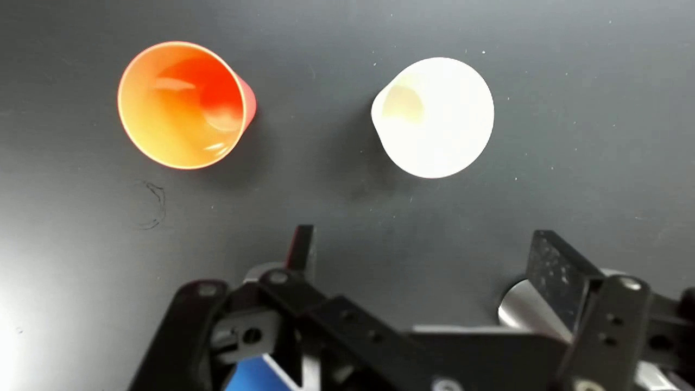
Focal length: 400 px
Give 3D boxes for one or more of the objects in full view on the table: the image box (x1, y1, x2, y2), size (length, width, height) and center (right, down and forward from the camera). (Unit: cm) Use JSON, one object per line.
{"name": "orange cup", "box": [117, 42, 256, 169], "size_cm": [8.7, 8.2, 14.6], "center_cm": [-12.9, -8.2, 36.2]}
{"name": "white cup", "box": [371, 58, 494, 178], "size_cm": [9.2, 7.3, 14.7], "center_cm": [7.0, -7.7, 37.9]}

